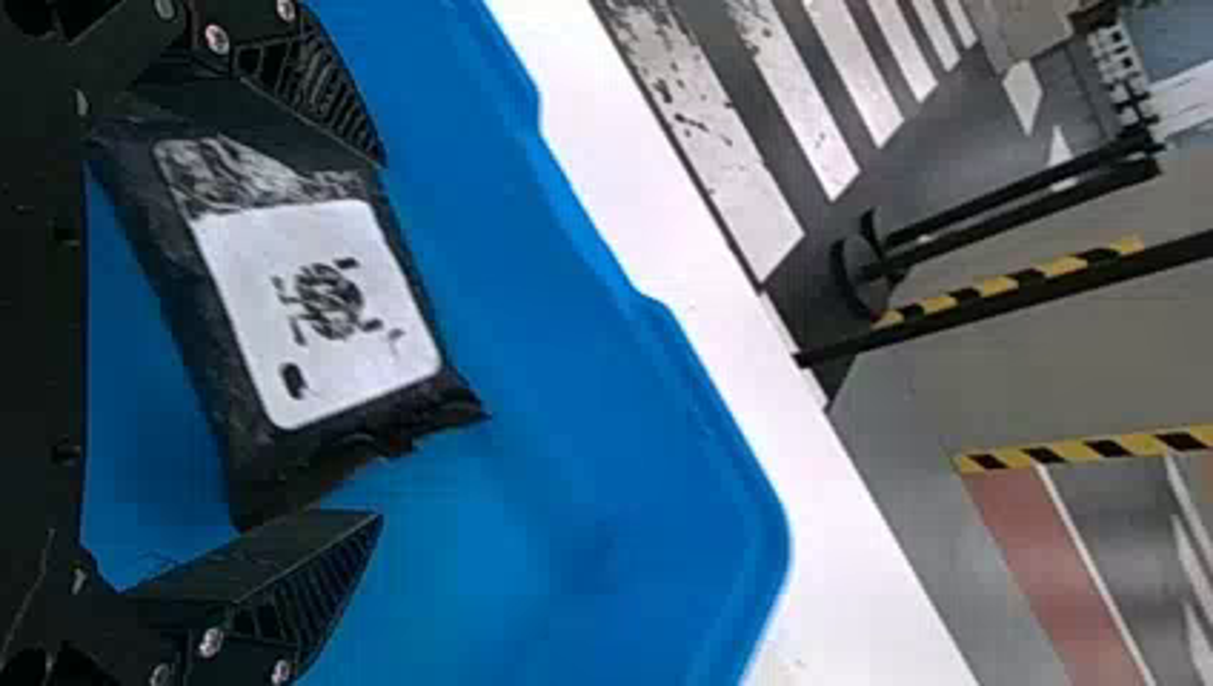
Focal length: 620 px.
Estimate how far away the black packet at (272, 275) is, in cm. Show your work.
True span ≈ 7.5 cm
Edges: (166, 319), (396, 225)
Apparent span = sqrt((396 - 166)^2 + (319 - 225)^2) = 248 px
Distance from the camera = focal length * true span / apparent span = 620 * 7.5 / 248 = 18.8 cm
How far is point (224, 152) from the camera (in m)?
0.185
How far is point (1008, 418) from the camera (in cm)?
219.1
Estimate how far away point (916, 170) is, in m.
3.120
